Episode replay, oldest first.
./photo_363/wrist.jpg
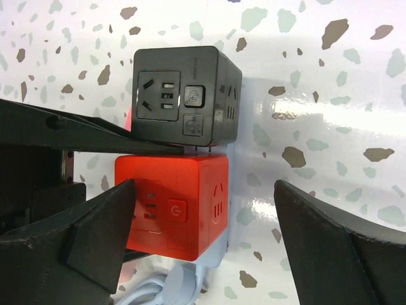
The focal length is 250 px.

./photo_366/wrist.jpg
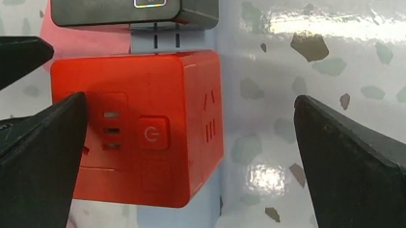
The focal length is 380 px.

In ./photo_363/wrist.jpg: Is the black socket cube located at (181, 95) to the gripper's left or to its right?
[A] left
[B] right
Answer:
[A] left
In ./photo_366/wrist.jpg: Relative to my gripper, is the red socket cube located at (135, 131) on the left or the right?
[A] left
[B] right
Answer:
[A] left
